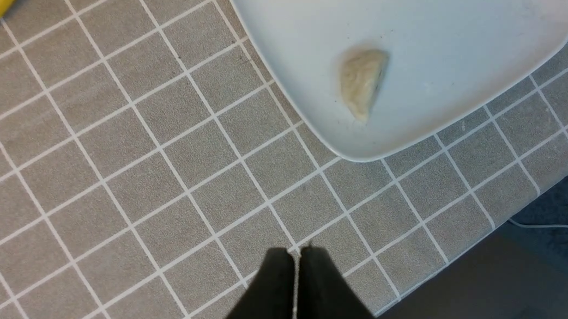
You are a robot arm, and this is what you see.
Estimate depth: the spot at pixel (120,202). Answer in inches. approximately 14.4 in
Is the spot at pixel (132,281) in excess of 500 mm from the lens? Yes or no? no
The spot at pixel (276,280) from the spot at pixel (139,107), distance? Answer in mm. approximately 303 mm
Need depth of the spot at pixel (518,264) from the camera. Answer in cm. approximately 62.2 cm
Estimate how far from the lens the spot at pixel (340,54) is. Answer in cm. approximately 38.6 cm
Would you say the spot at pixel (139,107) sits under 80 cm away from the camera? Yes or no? yes
